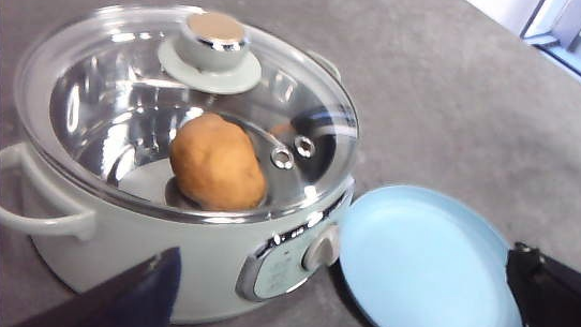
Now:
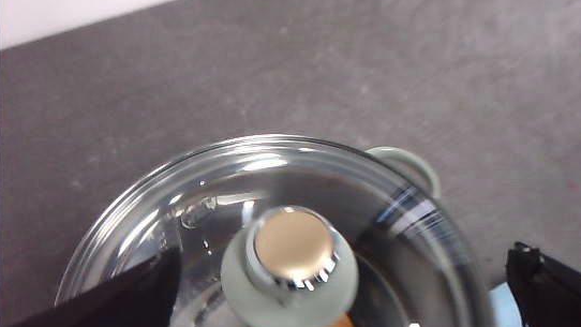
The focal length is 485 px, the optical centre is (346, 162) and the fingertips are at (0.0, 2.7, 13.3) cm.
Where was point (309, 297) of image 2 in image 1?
[219, 73]
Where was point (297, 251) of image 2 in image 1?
[218, 34]
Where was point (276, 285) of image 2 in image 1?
[198, 44]
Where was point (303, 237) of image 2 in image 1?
[223, 30]
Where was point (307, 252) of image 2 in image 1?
[224, 34]
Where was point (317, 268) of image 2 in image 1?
[230, 44]
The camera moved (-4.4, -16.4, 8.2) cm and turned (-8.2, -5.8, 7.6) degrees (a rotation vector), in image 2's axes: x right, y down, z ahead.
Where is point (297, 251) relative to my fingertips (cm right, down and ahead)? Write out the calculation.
Same point in image 1: (218, 34)
Lens distortion: small
Without the rotation = (218, 34) rotated by (8.2, 5.8, -7.6) degrees = (244, -24)
Parallax in y = -24 - 251 = -275 px
Pixels from centre = -24 - 162 = -186 px
Depth = (focal length * move down - pixels from centre * move ahead) / parallax = (485 * (-16.4) - (-186) * 8.2) / (-275) = (-7954 - (-1525.2)) / (-275) = -6428.8 / (-275) = 23.4 cm
Right of the camera = (x - centre x) * depth / focal length = (297 - 346) * 23.4 / 485 = -2.4 cm
Down from the camera = (y - centre y) * depth / focal length = (251 - 162) * 23.4 / 485 = 4.3 cm
Offset = (right, down, depth) - fingertips = (-2.4, 4.3, 23.4) - (0.0, 2.7, 13.3) = (-2.4, 1.6, 10.1) cm
Between the fingers? no
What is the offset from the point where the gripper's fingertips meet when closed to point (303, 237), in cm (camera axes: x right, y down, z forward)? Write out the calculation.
Same point in image 1: (223, 30)
Lens distortion: small
Without the rotation = (223, 30) rotated by (8.2, 5.8, -7.6) degrees = (248, -29)
Parallax in y = -29 - 237 = -266 px
Pixels from centre = -29 - 162 = -191 px
Depth = (focal length * move down - pixels from centre * move ahead) / parallax = (485 * (-16.4) - (-191) * 8.2) / (-266) = (-7954 - (-1566.2)) / (-266) = -6387.8 / (-266) = 24.0 cm
Right of the camera = (x - centre x) * depth / focal length = (303 - 346) * 24.0 / 485 = -2.1 cm
Down from the camera = (y - centre y) * depth / focal length = (237 - 162) * 24.0 / 485 = 3.7 cm
Offset = (right, down, depth) - fingertips = (-2.1, 3.7, 24.0) - (0.0, 2.7, 13.3) = (-2.1, 1.0, 10.7) cm
Between the fingers? no
